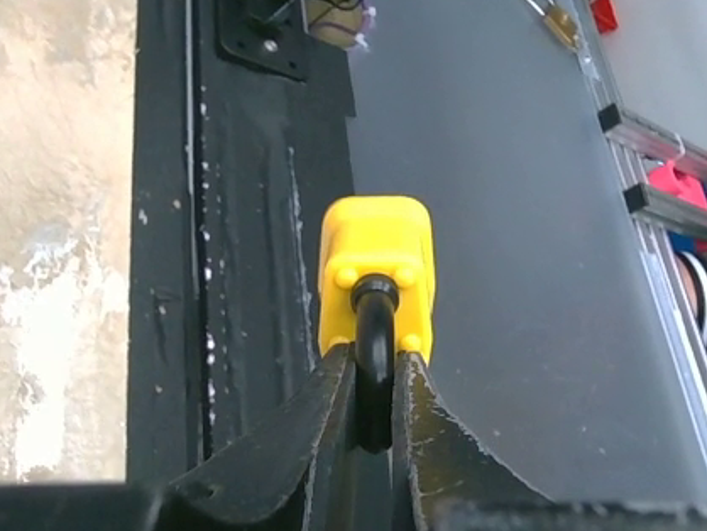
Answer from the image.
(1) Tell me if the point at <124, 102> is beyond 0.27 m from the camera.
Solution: yep
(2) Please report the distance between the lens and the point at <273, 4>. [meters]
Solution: Approximately 0.484 m.
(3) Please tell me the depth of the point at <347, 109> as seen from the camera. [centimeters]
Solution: The depth is 50.0 cm.
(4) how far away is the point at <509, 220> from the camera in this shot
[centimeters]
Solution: Its depth is about 57.1 cm.
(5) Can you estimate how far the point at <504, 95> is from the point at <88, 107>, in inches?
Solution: Around 16.3 in, point to point.
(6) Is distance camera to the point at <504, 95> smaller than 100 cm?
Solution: yep
